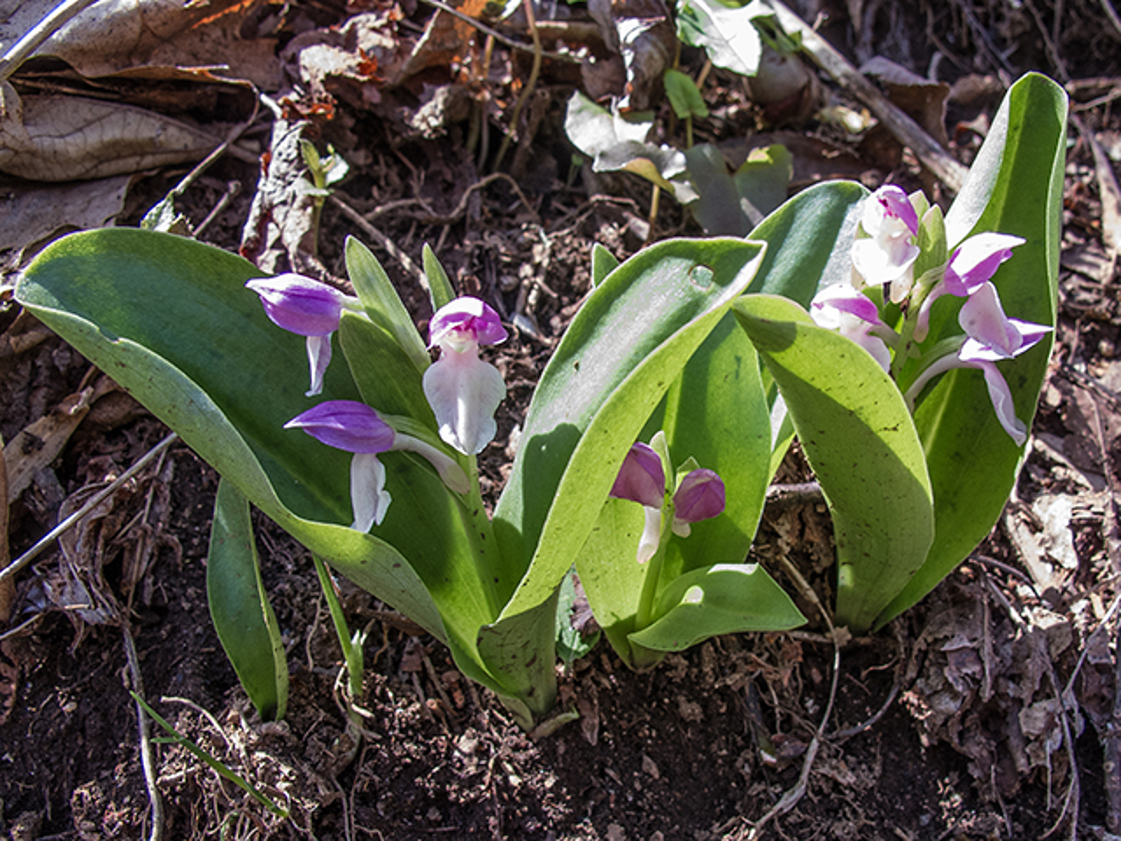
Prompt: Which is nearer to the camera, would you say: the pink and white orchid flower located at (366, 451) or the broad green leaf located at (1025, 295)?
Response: The pink and white orchid flower

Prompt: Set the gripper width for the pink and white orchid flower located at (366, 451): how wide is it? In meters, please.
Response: 0.019m

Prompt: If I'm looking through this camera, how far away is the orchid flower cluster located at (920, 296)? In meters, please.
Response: 0.236m

